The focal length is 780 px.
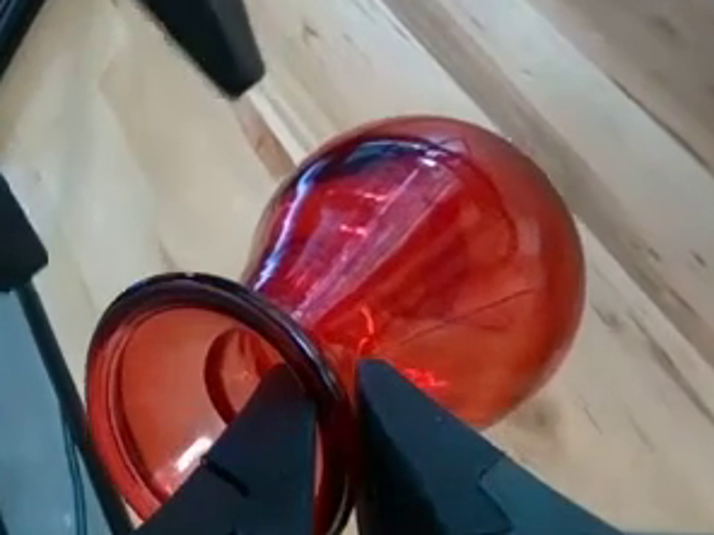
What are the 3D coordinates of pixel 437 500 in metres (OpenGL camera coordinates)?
(0.007, -0.020, -0.068)

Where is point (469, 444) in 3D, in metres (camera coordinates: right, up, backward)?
(0.011, -0.018, -0.081)

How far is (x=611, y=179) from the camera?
1.036 ft

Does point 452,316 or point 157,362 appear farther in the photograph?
point 452,316

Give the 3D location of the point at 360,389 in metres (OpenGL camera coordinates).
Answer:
(0.000, -0.015, -0.095)

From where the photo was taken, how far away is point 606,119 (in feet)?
1.043

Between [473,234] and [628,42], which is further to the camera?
[628,42]

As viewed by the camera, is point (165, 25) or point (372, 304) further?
point (372, 304)

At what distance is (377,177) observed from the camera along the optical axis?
0.143m

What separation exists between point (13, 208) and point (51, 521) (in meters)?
2.005

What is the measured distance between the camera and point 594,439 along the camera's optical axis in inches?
12.32

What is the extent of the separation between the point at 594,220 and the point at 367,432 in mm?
252

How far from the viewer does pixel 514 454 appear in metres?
0.330

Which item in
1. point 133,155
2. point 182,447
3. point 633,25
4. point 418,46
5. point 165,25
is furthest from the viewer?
point 133,155

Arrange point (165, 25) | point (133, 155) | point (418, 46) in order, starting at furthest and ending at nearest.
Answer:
1. point (133, 155)
2. point (418, 46)
3. point (165, 25)

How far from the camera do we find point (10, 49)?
58.3 centimetres

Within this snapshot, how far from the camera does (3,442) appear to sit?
80.02 inches

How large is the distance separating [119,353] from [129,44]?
1.438 feet

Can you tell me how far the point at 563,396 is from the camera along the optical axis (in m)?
0.321

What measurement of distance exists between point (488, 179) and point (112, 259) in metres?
0.392

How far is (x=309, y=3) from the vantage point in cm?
41.0

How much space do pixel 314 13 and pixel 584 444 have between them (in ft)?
0.812
